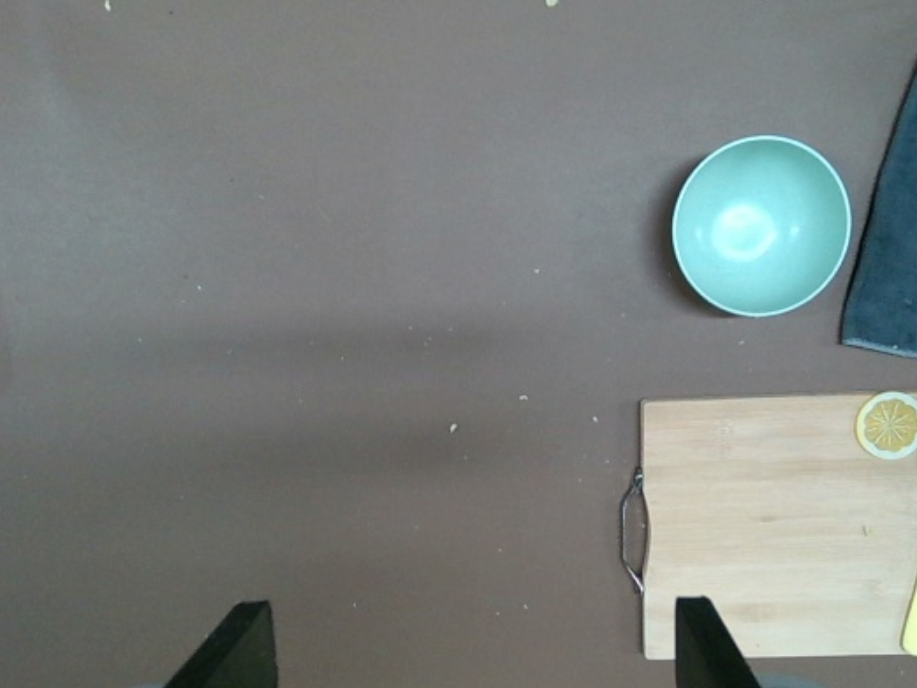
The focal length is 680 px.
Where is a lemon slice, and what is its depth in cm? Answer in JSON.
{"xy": [891, 428], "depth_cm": 56.6}
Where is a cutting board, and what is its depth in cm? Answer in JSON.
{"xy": [777, 521], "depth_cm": 58.4}
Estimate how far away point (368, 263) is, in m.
0.570
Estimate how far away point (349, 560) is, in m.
0.612
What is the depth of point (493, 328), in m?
0.576
